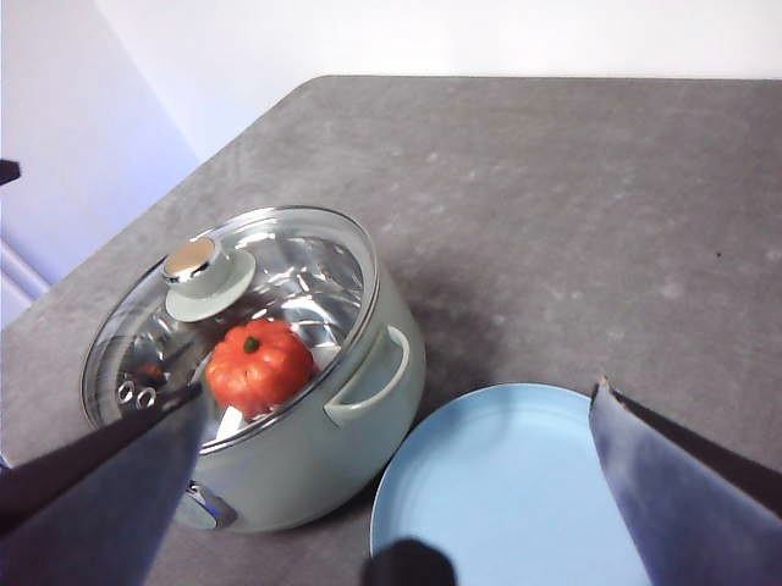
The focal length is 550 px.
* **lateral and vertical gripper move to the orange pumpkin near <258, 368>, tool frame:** left by 0.107 m, then down by 0.132 m
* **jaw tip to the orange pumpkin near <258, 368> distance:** 0.302 m
